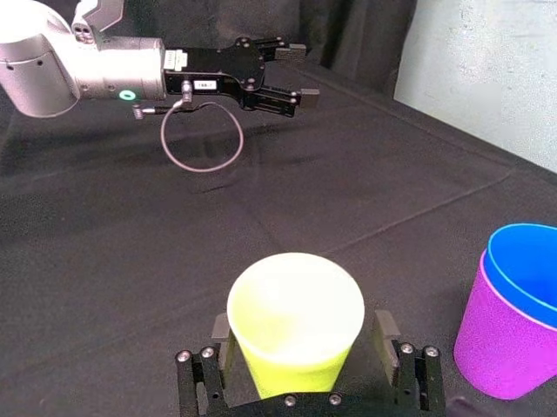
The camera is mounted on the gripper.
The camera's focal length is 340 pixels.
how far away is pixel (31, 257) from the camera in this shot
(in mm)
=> 301 millimetres.
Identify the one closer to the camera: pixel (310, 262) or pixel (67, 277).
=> Pixel (310, 262).
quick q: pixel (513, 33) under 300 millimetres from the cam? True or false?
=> False.
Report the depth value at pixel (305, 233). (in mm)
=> 324 millimetres.
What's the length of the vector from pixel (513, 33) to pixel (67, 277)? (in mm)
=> 816 millimetres.
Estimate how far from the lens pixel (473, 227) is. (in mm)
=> 328 millimetres.
